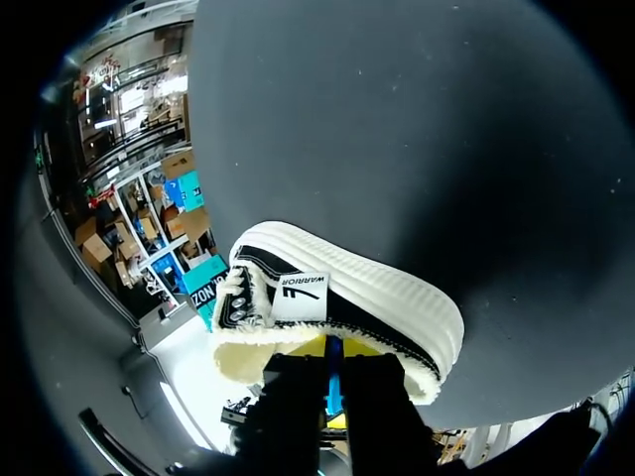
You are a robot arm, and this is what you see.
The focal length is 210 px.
Operator: Guess how far pixel x=206, y=403 is from the lens. In centimeters, please.
Robot: roughly 219.5 cm
Operator: From the camera's viewpoint, is pixel x=422, y=259 closer in than pixel x=225, y=194? Return a boolean.
Robot: true
Operator: how far apart pixel x=321, y=346 and pixel x=206, y=403
In centimeters, please.
Robot: roughly 368.2 cm
